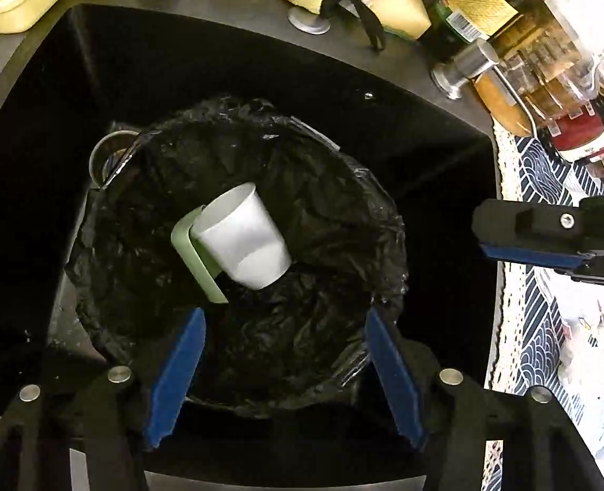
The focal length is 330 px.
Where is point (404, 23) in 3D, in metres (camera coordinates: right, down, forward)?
(0.097, -0.201, 0.238)

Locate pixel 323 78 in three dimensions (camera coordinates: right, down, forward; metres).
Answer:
(0.019, -0.137, 0.243)

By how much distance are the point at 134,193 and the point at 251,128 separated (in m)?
0.112

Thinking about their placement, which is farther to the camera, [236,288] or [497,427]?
[236,288]

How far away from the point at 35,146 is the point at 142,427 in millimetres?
256

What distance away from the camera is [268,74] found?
0.245 metres

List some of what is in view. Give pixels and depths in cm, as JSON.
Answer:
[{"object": "black bag", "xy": [329, 215], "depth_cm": 30.2}, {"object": "black sink", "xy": [22, 194], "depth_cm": 19.3}, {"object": "white paper cup", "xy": [245, 235], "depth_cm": 29.6}]

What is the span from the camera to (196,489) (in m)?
0.144

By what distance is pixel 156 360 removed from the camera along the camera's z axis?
83 millimetres

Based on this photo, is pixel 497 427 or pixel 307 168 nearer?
pixel 497 427

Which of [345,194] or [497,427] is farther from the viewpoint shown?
[345,194]

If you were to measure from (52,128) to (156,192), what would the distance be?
11.9 cm

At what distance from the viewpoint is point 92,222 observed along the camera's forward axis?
0.642ft

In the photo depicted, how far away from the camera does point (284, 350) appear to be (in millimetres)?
284

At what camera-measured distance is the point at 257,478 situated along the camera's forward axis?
0.163 m

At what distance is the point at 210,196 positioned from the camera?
1.049ft

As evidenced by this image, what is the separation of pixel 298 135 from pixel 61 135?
22.4 cm

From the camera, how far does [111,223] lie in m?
0.218
